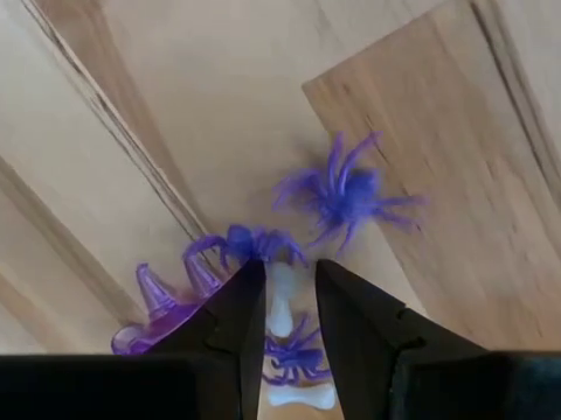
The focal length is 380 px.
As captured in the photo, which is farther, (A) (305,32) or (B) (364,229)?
(B) (364,229)

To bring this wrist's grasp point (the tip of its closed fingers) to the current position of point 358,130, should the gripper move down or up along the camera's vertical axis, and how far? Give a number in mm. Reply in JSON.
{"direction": "up", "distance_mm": 37}

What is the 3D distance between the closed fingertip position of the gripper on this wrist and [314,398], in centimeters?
5.5

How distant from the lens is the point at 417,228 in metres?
0.098

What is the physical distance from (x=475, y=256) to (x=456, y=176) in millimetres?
24

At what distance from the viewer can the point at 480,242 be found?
0.097 m

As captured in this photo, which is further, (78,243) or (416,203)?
(78,243)

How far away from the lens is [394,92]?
0.082 metres

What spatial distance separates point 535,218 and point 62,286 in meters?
0.147

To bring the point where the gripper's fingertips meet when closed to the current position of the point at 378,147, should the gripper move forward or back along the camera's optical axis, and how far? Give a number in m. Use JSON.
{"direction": "back", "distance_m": 0.021}

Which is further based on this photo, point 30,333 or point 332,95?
point 30,333

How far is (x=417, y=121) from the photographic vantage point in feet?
0.277

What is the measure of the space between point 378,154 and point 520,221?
3.8 cm

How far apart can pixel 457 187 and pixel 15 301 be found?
0.159m

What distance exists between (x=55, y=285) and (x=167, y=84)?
0.298ft

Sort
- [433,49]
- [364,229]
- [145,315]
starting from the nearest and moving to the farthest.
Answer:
[433,49] → [364,229] → [145,315]

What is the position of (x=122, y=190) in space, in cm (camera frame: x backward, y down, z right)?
(-10.6, -0.6, -4.6)

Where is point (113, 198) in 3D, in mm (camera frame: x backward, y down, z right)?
(-108, -3, -49)

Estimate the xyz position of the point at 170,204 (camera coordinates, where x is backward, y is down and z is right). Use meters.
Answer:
(-0.106, -0.002, -0.032)

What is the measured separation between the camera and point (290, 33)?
0.260 ft

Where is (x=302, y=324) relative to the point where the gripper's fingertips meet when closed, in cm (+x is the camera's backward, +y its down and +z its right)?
(-1.1, 1.8, 0.2)

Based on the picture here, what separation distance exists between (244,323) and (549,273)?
8.1 centimetres

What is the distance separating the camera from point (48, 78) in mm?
92

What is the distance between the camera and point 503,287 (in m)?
0.103

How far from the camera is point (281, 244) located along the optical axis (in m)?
0.106

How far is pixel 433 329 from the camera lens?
6.7 cm

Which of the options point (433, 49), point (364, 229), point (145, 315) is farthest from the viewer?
point (145, 315)
